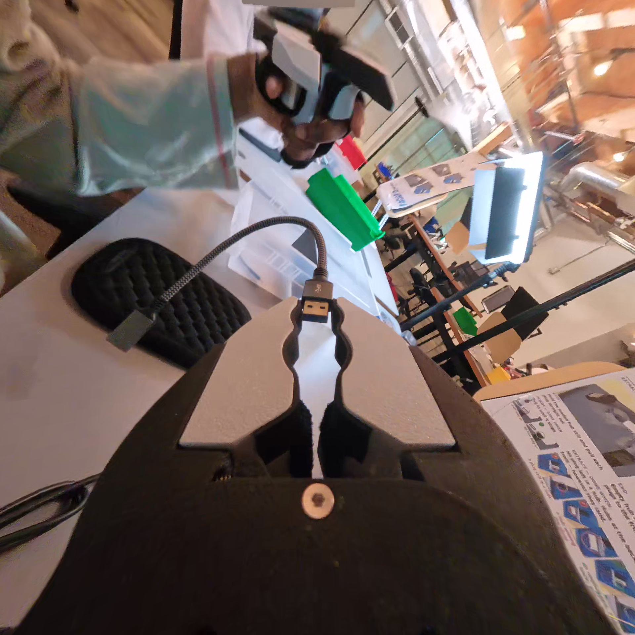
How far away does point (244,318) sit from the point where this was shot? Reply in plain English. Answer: The depth is 35.8cm.
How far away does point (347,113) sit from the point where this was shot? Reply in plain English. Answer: The depth is 23.8cm.
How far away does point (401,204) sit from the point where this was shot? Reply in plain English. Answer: The depth is 109.8cm.
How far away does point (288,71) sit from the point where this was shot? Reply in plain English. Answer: The depth is 17.6cm.
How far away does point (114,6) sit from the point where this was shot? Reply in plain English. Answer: The depth is 228.3cm.
